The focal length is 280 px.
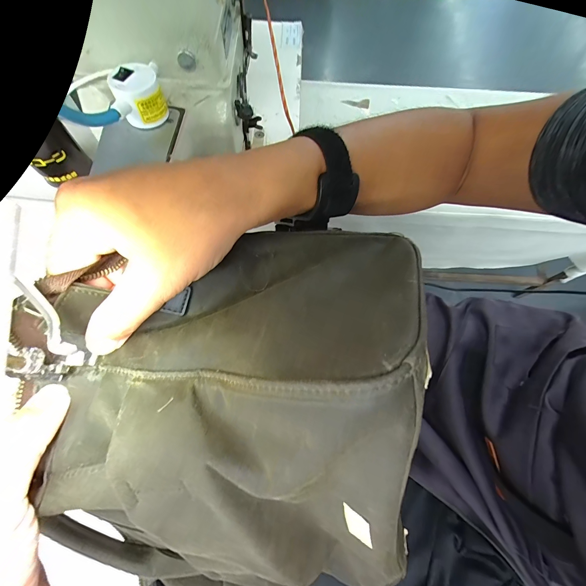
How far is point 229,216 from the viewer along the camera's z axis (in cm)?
14.7

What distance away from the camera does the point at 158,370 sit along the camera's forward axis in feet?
0.487

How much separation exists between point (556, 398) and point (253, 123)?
0.476 meters

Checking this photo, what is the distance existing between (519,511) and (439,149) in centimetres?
37.8

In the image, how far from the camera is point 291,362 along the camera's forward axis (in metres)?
0.111

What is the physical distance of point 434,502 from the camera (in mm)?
344

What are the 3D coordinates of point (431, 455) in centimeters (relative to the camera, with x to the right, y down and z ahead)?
(18.3, 21.5, 37.0)

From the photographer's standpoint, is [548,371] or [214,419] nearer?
[214,419]

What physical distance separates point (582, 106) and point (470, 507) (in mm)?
413

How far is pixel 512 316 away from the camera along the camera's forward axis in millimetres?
446

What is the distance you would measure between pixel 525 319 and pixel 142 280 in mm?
540

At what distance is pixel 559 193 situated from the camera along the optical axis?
20.9 centimetres

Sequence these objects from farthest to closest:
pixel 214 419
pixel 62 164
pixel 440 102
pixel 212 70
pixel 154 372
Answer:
pixel 440 102
pixel 62 164
pixel 212 70
pixel 154 372
pixel 214 419

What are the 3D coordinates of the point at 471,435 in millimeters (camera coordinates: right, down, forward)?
(231, 184, 362)

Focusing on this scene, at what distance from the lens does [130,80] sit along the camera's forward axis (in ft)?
0.706

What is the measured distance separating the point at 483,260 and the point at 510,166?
755mm

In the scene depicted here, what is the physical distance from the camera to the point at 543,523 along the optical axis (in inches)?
11.12

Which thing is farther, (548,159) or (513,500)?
(513,500)

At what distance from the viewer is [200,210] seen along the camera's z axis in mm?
138

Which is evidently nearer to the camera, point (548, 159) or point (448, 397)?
point (548, 159)

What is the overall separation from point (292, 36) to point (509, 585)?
878 millimetres

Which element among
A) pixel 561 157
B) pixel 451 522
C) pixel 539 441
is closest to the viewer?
pixel 561 157

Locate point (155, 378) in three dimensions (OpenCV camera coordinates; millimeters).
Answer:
(-72, 45, 146)
